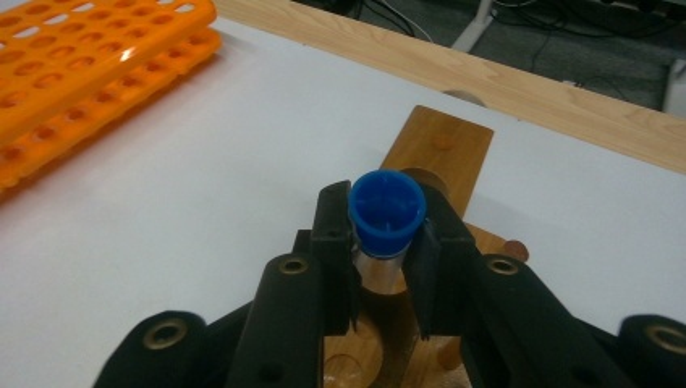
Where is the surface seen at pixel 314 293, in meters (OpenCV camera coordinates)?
(-0.005, 0.018, 0.063)

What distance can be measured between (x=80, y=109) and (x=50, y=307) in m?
0.134

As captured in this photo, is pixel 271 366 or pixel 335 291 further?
pixel 335 291

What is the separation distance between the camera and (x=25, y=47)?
9.55 inches

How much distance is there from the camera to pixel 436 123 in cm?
14.7

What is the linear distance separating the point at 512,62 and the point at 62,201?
1.512m

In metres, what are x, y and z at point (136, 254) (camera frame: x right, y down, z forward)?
(-0.120, 0.036, 0.205)

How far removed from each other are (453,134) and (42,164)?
0.252 meters

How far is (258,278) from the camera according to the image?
19.7 centimetres

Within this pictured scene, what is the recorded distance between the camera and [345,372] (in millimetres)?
156

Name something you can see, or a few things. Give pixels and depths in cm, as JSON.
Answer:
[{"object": "blue-capped tube", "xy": [385, 209], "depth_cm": 9.4}, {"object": "wooden rack", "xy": [437, 141], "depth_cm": 14.1}]

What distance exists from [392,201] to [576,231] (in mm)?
180

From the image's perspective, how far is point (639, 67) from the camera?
1354 mm

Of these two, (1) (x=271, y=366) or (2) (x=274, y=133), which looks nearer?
(1) (x=271, y=366)

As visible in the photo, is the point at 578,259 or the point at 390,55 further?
the point at 390,55

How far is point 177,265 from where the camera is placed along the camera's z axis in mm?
201

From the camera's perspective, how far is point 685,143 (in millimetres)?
286

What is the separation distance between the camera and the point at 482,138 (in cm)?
14.3
